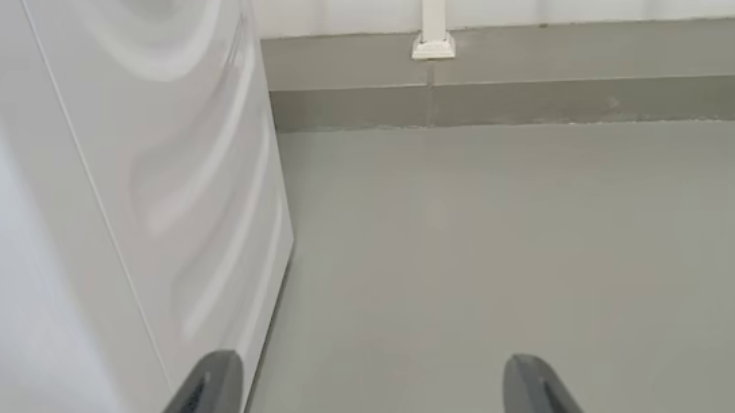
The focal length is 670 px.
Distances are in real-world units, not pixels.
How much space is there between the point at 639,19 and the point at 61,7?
0.987 meters

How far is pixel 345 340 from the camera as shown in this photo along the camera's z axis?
2.123 feet

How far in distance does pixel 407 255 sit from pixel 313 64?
421mm

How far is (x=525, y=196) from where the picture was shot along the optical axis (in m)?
0.817

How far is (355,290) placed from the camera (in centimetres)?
70.4

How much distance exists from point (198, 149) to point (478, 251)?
1.203 ft

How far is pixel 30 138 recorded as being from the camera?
292 millimetres

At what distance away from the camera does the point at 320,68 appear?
1026 millimetres

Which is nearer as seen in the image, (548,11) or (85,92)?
(85,92)

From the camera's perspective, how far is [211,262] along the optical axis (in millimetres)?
500

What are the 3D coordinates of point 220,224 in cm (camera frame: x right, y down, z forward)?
(-11.6, 1.5, 51.9)

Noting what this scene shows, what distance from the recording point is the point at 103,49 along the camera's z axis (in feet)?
1.153

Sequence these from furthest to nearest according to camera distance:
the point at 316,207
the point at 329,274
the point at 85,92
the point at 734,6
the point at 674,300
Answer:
the point at 734,6 → the point at 316,207 → the point at 329,274 → the point at 674,300 → the point at 85,92

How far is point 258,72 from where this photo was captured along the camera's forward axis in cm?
63.2

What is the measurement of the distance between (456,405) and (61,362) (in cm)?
33.7

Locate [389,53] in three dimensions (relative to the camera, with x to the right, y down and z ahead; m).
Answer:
(0.034, -0.236, 1.050)

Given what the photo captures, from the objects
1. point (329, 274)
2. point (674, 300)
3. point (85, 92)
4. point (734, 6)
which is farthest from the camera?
point (734, 6)

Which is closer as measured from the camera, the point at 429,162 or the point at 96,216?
the point at 96,216

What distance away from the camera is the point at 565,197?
807 millimetres

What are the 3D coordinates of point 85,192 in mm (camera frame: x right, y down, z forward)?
(-144, -7, 334)

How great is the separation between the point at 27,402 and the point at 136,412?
6.5 centimetres

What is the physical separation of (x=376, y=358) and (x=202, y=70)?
1.006 ft

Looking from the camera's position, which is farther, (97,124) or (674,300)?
(674,300)
